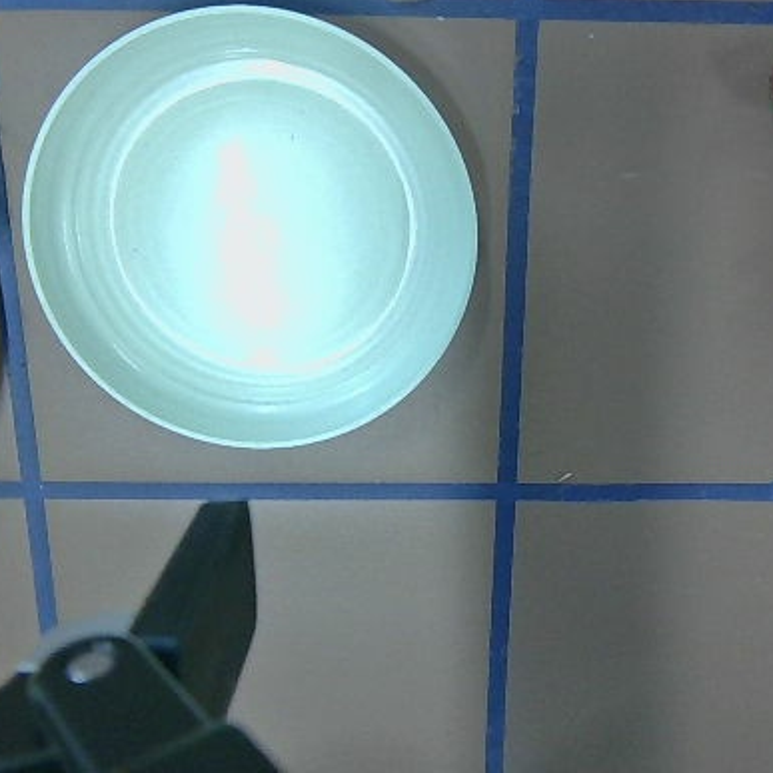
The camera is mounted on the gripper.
<question>Does the plate at (252, 208) fit in 100 millimeters of space side to side?
1: Yes 2: No</question>
<answer>2: No</answer>
<question>Let me know the depth of the plate at (252, 208).
1: 169 millimeters 2: 420 millimeters 3: 266 millimeters</question>
<answer>2: 420 millimeters</answer>
